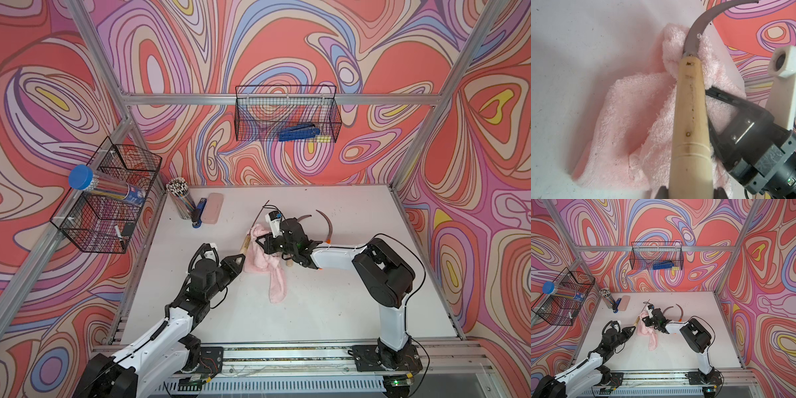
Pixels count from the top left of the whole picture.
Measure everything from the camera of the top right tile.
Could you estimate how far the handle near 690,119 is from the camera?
about 11.5cm

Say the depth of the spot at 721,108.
about 18.2cm

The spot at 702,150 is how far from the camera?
about 10.1cm

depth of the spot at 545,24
about 17.4cm

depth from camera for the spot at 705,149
about 10.3cm

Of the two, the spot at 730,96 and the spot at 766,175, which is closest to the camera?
the spot at 766,175

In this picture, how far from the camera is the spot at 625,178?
about 18.4cm

